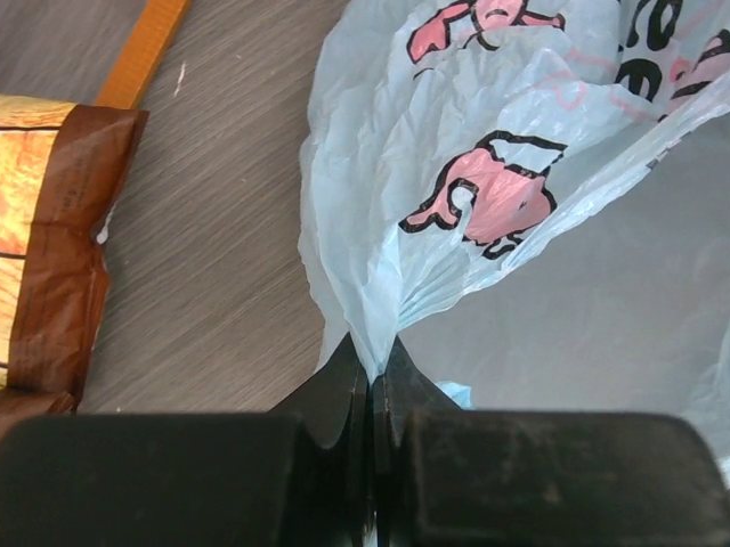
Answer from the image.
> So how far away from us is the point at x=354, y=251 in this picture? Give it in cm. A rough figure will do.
12 cm.
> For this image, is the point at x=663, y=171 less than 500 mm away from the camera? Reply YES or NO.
YES.
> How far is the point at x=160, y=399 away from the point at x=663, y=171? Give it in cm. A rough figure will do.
37 cm.
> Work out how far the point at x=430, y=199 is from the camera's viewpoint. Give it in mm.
126 mm.
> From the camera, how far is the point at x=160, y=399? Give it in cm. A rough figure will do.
32 cm.
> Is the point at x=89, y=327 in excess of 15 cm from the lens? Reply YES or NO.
YES.
